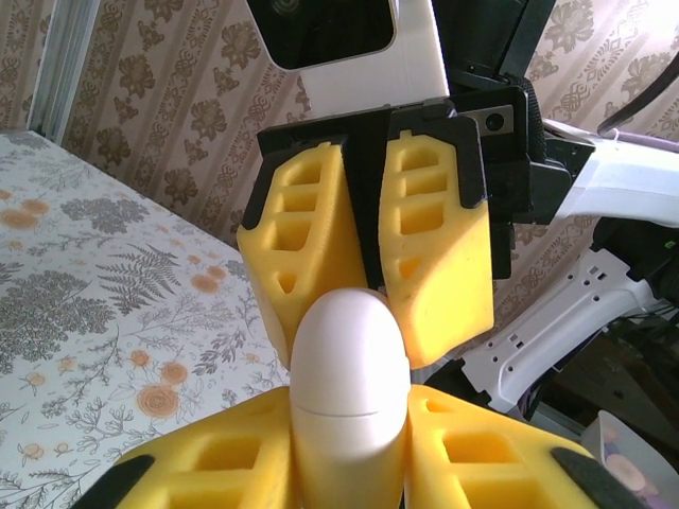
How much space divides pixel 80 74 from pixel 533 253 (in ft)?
2.797

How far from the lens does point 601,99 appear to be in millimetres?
623

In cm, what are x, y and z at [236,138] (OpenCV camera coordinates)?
(-18.6, -20.3, 71.8)

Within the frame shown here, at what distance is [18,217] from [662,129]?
91.6cm

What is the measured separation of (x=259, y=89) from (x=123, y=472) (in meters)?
0.704

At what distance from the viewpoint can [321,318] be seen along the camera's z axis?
73mm

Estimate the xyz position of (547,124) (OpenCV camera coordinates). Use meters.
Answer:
(0.141, -0.090, 0.281)

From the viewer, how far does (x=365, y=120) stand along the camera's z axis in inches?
5.41

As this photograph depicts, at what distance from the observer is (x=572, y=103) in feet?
2.070

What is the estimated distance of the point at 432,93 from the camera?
0.139 m

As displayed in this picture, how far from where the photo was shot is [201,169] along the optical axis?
0.747 m

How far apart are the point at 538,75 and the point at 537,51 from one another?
3.4 cm

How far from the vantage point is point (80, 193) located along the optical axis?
61.8cm

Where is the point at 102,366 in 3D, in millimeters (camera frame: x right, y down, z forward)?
(-239, 111, 407)

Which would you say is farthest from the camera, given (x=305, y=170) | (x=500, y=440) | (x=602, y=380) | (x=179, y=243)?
(x=602, y=380)

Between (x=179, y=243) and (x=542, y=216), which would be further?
(x=179, y=243)

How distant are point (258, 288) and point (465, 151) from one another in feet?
0.211

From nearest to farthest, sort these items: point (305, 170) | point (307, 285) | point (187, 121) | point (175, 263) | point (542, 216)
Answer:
point (307, 285) < point (305, 170) < point (542, 216) < point (175, 263) < point (187, 121)

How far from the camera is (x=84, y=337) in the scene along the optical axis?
0.422 m

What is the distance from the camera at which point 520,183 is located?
0.145m

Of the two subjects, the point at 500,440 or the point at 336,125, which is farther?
the point at 336,125

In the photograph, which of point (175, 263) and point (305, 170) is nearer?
point (305, 170)

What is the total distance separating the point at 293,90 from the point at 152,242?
1.079 feet
